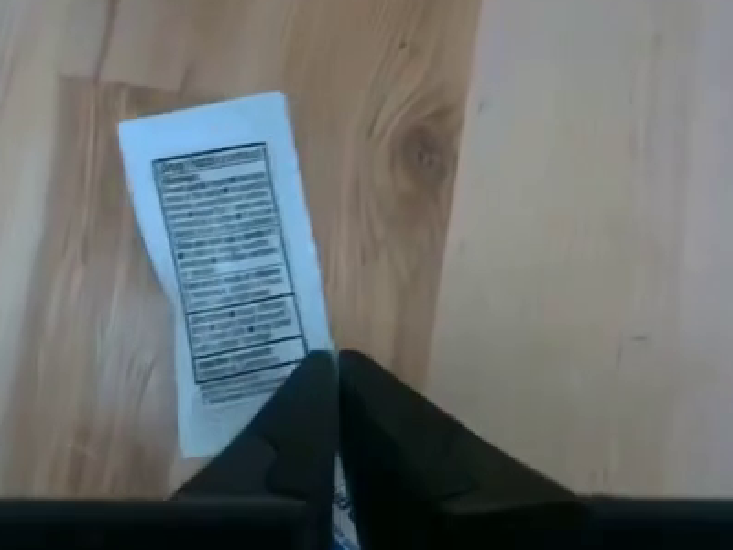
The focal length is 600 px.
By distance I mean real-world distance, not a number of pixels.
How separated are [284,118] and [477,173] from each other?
3.6 cm

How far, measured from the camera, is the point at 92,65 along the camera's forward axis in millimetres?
108

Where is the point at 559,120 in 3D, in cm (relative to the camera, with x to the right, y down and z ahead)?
(3.4, -2.8, 11.3)

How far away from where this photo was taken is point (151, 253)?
0.336ft

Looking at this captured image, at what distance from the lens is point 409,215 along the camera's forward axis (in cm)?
10.8

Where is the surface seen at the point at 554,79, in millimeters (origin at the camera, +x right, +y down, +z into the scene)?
(34, -36, 114)

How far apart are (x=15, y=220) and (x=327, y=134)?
0.060 meters

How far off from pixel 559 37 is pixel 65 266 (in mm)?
100

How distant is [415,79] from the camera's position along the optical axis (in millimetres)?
112

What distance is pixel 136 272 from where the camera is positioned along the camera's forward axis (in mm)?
102

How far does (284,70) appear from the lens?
0.110 m

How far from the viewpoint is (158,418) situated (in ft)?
0.327

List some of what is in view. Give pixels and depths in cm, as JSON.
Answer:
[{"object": "small white packet", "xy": [226, 264], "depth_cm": 10.3}, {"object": "tabletop", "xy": [574, 219], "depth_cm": 11.0}]

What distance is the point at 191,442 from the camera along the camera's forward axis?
0.325 feet

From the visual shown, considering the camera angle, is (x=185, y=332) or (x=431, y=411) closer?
(x=431, y=411)

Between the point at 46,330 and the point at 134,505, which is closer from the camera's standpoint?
the point at 134,505

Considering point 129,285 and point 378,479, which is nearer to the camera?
point 378,479

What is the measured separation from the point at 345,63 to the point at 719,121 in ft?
0.222
